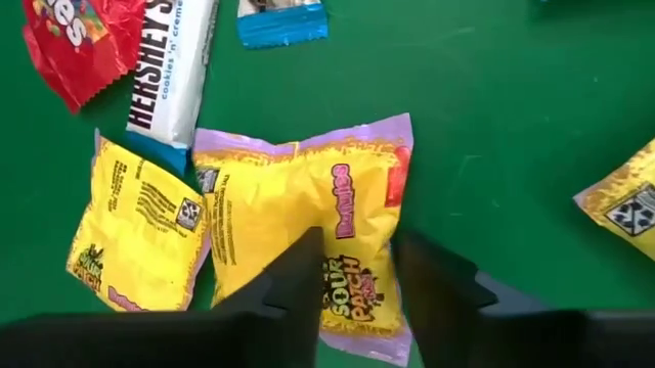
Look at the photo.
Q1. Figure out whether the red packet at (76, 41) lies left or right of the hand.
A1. left

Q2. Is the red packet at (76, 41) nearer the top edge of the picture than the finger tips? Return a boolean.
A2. true

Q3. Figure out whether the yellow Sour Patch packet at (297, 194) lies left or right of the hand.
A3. left

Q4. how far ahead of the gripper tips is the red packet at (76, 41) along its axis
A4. 2 inches

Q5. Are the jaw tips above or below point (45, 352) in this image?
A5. above

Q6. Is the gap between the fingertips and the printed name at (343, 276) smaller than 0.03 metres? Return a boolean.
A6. true

